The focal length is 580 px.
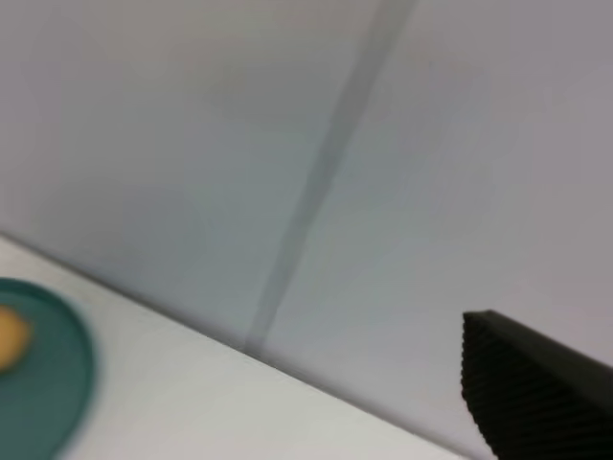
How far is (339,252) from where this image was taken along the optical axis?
510 mm

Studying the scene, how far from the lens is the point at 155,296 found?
645 millimetres

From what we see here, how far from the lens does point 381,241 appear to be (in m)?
0.483

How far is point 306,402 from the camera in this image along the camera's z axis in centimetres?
57.9

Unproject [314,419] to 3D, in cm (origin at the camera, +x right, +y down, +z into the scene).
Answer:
(0.6, 18.4, 57.1)

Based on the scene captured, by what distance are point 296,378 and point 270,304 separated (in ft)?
0.264

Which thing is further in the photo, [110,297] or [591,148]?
[110,297]

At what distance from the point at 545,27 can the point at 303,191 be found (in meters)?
0.218

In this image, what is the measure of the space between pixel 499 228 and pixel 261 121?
199 millimetres

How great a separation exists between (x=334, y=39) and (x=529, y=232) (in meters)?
0.195

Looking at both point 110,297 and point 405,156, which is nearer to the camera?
point 405,156

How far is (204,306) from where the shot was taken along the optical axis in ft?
2.063

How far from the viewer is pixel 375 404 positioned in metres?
0.588

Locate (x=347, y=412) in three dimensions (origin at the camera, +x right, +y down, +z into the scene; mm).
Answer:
(38, 181, 582)

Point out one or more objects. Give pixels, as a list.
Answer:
- fruit (11, 339)

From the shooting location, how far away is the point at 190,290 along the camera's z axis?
626 mm

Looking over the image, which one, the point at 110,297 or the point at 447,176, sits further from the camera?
the point at 110,297

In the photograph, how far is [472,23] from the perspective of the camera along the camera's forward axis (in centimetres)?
36.6
